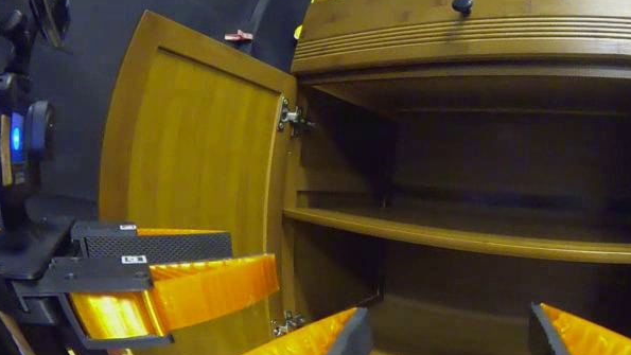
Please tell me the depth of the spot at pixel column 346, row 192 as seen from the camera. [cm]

66.4 cm

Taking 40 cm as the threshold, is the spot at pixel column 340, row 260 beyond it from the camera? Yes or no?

yes

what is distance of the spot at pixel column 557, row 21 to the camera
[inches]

10.5 in

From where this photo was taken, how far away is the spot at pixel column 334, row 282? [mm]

664 mm

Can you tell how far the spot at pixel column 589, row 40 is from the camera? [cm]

24.0 cm

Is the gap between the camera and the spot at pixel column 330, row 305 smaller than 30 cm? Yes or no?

no

